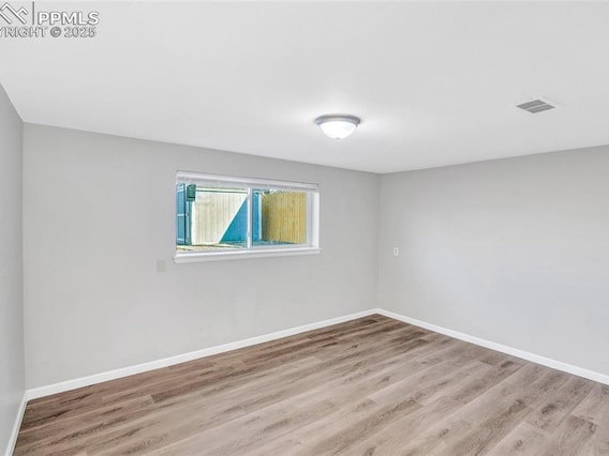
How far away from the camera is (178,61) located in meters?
1.64

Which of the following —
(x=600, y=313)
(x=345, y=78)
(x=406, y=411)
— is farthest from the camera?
(x=600, y=313)

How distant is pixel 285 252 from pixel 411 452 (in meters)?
2.54

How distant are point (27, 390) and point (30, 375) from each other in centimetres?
11

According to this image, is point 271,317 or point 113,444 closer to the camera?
point 113,444

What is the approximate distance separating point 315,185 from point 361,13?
329cm

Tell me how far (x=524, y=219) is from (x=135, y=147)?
161 inches

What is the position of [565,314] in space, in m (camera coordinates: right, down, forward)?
(2.65, 0.88, 3.41)

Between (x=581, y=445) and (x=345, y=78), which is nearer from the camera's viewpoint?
(x=345, y=78)

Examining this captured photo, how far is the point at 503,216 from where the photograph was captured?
12.8 ft

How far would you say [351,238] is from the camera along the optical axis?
16.3 ft

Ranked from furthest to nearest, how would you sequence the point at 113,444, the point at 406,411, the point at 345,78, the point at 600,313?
the point at 600,313 → the point at 406,411 → the point at 113,444 → the point at 345,78

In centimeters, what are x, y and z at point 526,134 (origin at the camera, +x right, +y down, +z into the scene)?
(186, -78, 281)

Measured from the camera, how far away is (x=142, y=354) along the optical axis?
327cm

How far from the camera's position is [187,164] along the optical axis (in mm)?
3484

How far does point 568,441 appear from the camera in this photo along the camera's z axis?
91.6 inches

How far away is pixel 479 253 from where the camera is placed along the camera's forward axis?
4116 millimetres

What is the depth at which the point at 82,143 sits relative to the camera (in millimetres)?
2935

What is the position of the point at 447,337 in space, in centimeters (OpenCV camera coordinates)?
(184, 142, 434)

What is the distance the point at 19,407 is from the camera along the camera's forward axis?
98.1 inches

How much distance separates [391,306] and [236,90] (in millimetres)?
4151

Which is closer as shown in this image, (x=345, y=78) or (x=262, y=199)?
(x=345, y=78)

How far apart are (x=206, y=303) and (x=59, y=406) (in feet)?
4.67
